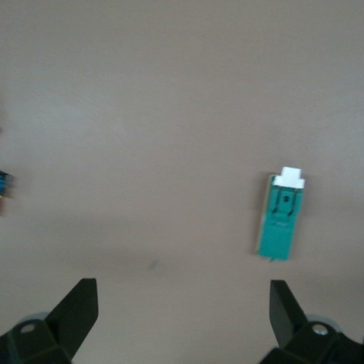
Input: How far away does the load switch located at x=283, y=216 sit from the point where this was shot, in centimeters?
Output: 41 cm
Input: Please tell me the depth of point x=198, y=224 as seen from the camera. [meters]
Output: 0.47 m
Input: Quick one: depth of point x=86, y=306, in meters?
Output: 0.14 m
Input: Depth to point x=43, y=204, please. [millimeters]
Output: 510 mm
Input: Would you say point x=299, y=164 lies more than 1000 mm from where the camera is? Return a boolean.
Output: False
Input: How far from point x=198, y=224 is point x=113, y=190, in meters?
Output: 0.15 m
